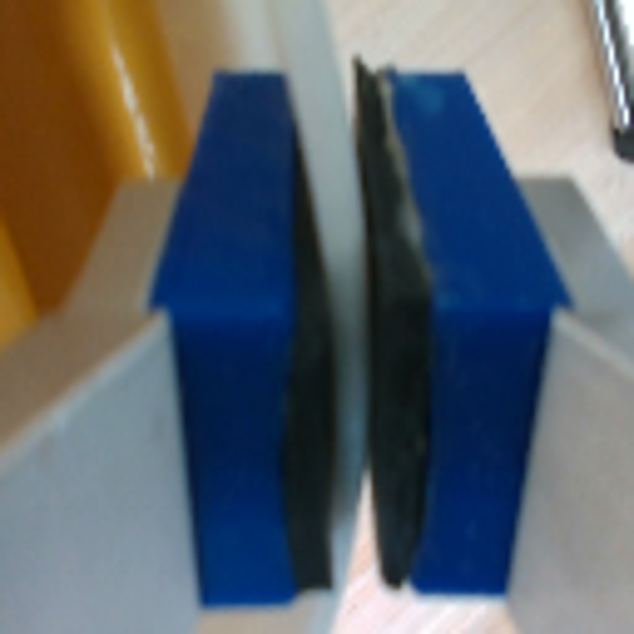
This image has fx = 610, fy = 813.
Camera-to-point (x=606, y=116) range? Roughly 32.9 cm
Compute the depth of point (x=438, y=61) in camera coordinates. Roughly 31.4 cm
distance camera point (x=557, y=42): Roughly 32.1 cm
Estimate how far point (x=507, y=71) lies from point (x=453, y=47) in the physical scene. Roughly 3.1 cm
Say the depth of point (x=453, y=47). Roughly 31.3 cm
